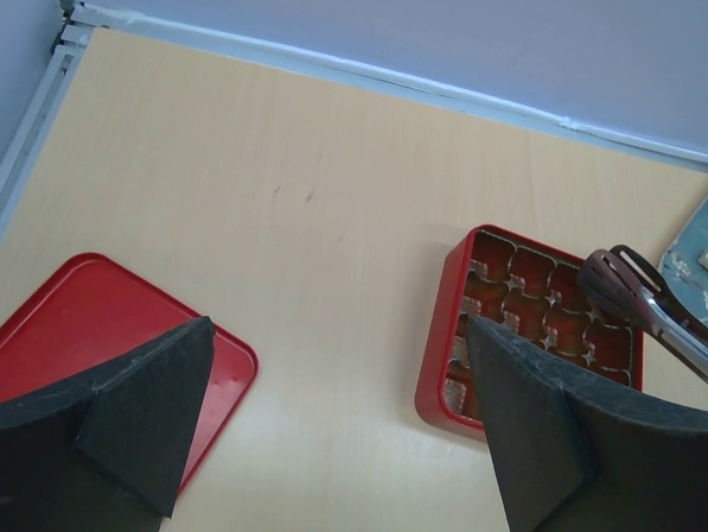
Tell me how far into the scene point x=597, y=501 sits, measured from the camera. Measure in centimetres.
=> Close to 7.0 cm.
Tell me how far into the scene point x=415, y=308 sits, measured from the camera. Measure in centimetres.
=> Close to 45.0 cm.
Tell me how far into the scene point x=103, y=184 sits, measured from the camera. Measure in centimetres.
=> Close to 43.4 cm.
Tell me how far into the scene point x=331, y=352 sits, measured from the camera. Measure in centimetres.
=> Close to 41.6 cm.
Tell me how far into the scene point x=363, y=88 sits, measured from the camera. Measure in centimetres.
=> Close to 54.6 cm.
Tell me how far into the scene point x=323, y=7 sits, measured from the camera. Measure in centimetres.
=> Close to 50.2 cm.
